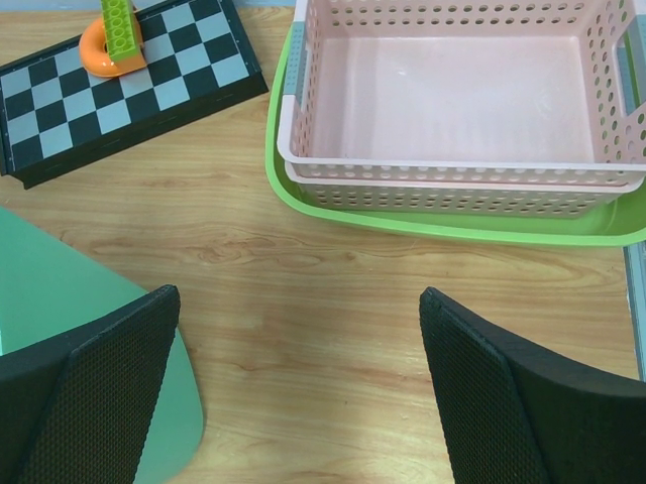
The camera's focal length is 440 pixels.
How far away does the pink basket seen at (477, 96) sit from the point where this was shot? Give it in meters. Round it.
About 0.45 m from the camera.
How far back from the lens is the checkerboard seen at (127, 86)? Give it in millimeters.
Looks like 497 mm.
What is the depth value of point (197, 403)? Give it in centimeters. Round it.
I'd say 40 cm.
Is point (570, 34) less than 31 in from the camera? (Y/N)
Y
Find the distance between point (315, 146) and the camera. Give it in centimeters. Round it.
Depth: 44 cm.
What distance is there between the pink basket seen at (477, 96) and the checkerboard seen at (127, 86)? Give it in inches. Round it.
About 15 in.
